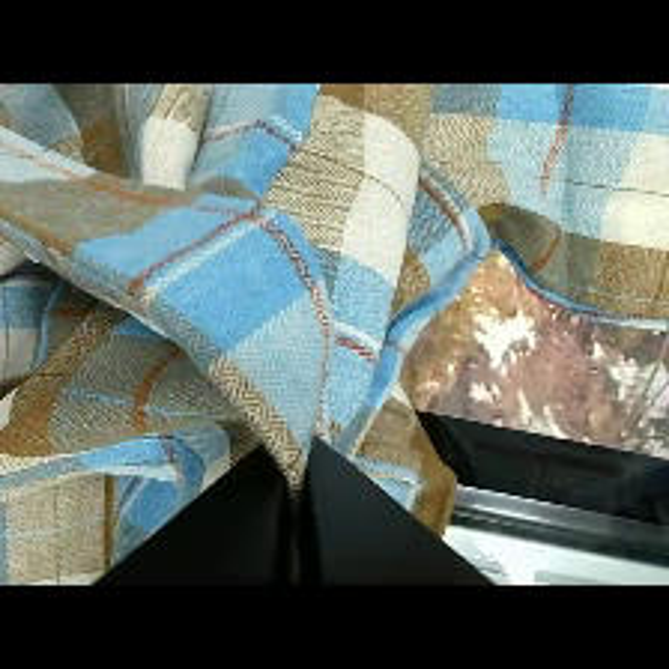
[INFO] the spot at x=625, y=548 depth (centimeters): 35.4
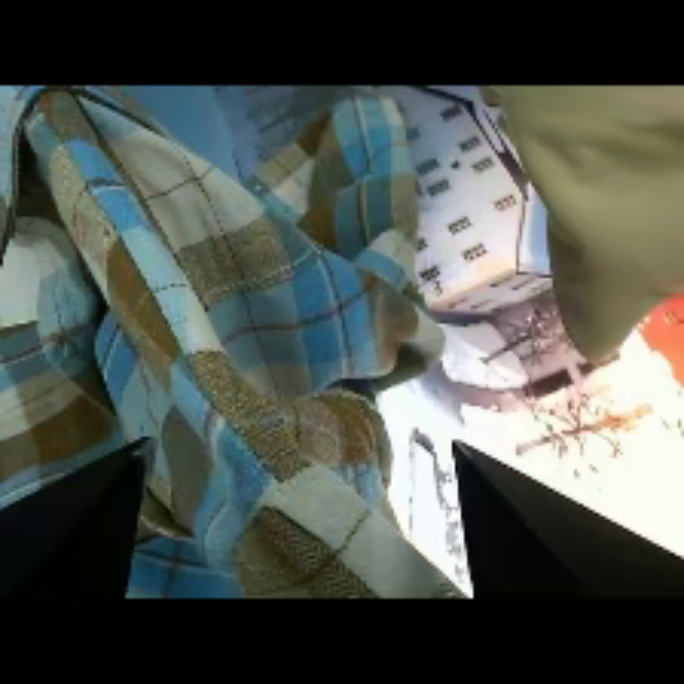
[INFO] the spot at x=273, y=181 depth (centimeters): 59.8
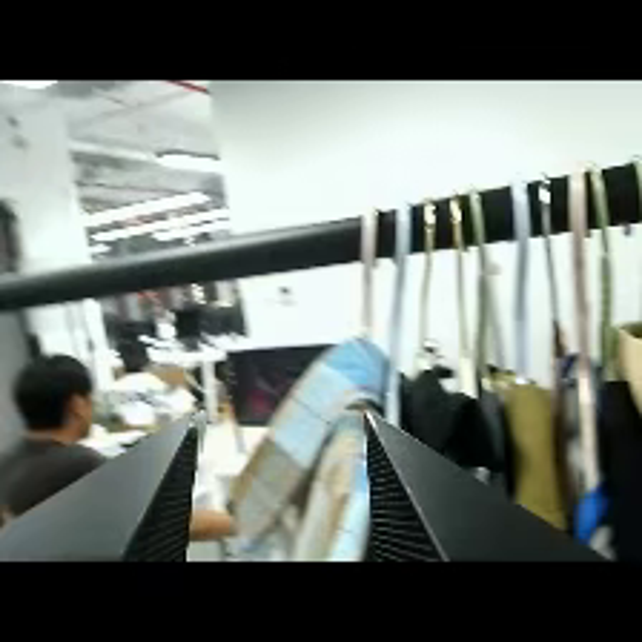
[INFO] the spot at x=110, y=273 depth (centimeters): 49.2
